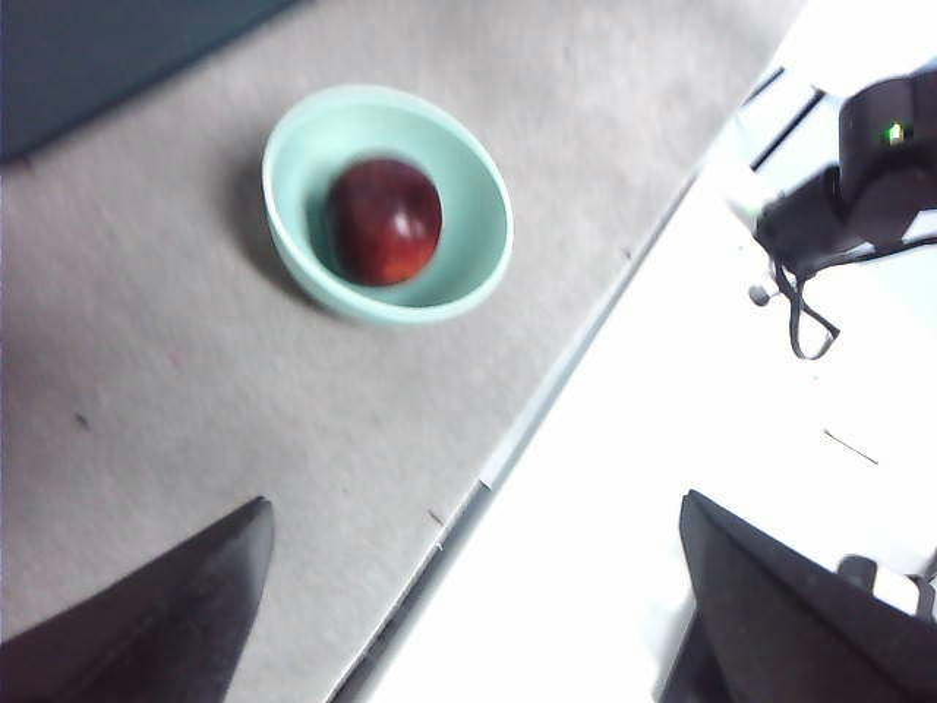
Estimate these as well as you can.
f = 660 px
Move the end effector until it points at the teal bowl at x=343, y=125 — how far in each direction, sideways and vertical (cm)? Use signs: + is right and up.
Answer: [-6.9, 6.1]
How far does the camera sit from the teal bowl (cm)?
Answer: 33.4
